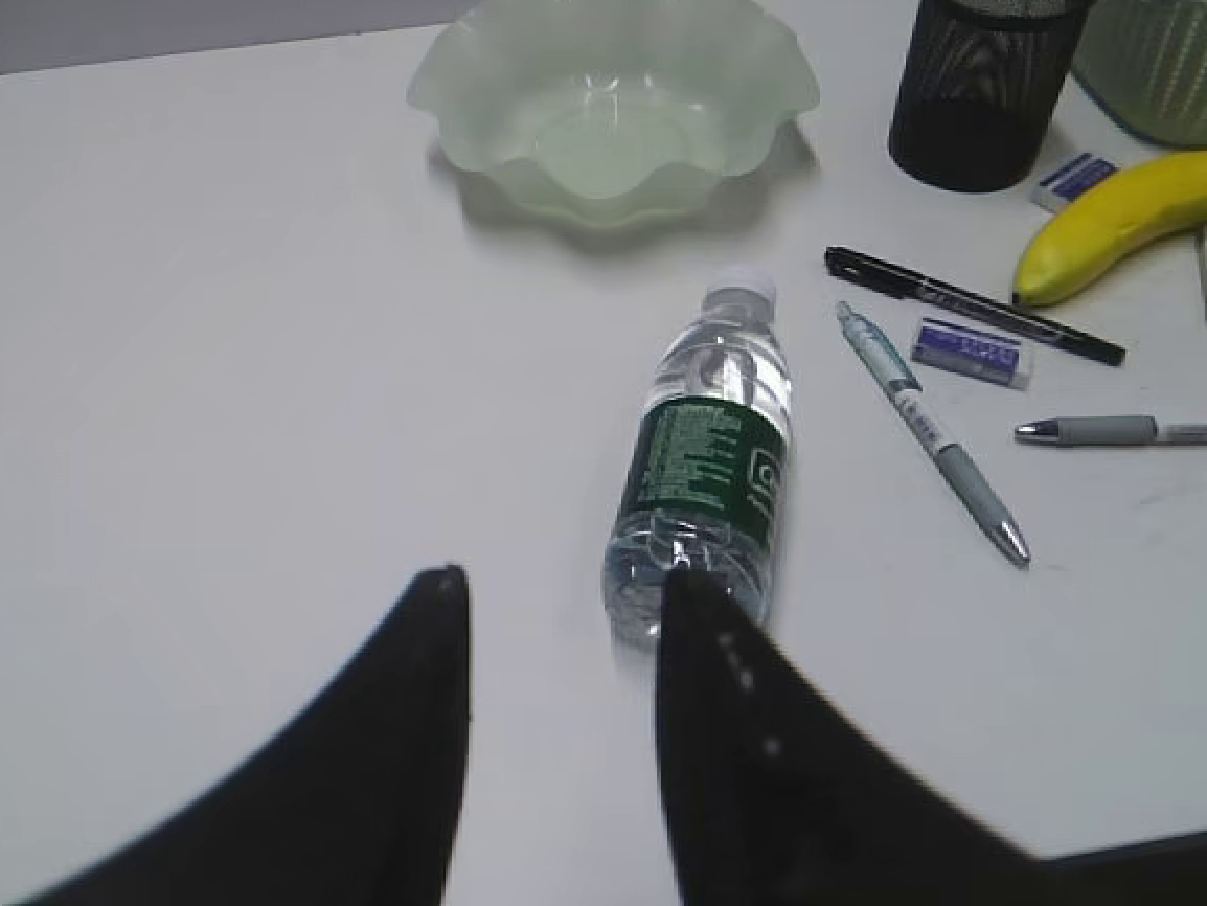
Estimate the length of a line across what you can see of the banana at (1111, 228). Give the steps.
True size ~ 3.5 cm
Edges: (1091, 191), (1126, 255)
Size in pixels = sqrt((1126 - 1091)**2 + (255 - 191)**2) = 73 px
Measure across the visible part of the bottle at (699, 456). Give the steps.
True size ~ 5.5 cm
Edges: (637, 449), (782, 467)
Size in pixels = sqrt((782 - 637)**2 + (467 - 449)**2) = 146 px
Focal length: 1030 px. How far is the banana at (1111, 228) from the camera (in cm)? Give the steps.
Distance from the camera = focal length * true size / size in pixels = 1030 * 3.5 / 73 = 49.4 cm
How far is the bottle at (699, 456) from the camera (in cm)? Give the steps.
Distance from the camera = focal length * true size / size in pixels = 1030 * 5.5 / 146 = 38.8 cm
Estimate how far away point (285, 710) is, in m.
0.374
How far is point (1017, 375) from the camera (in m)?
0.457
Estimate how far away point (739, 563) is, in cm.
34.8
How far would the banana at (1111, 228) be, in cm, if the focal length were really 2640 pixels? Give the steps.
Distance from the camera = focal length * true size / size in pixels = 2640 * 3.5 / 73 = 126.6 cm
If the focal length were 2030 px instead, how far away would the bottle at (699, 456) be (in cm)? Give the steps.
Distance from the camera = focal length * true size / size in pixels = 2030 * 5.5 / 146 = 76.5 cm
